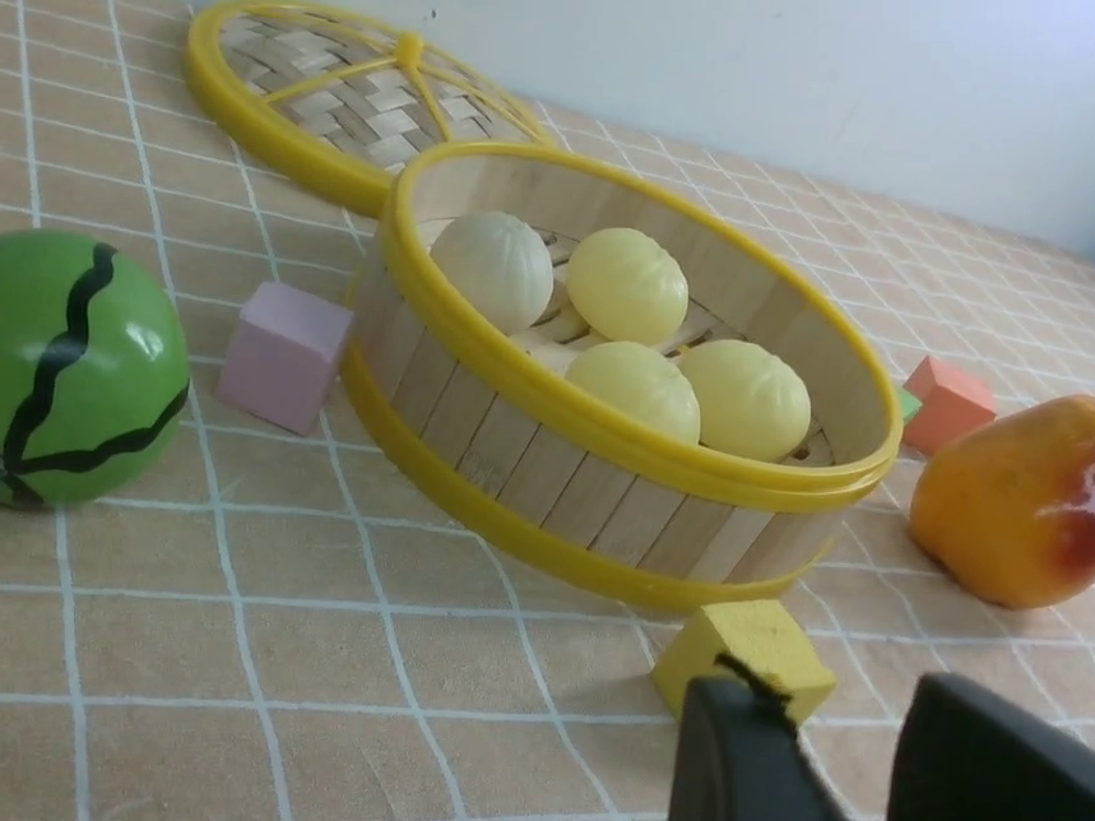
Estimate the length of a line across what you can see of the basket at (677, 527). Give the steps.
Physical span: about 19.3 cm
Opposite edges: (367, 255), (847, 509)
Apparent span = sqrt((847 - 367)^2 + (509 - 255)^2) = 543 px
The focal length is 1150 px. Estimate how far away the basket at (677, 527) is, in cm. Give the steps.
Depth = focal length * physical span / apparent span = 1150 * 19.3 / 543 = 40.9 cm
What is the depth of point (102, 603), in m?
0.314
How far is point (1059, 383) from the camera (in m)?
0.779
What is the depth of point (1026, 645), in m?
0.490
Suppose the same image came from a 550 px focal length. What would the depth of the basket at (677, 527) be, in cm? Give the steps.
Depth = focal length * physical span / apparent span = 550 * 19.3 / 543 = 19.5 cm
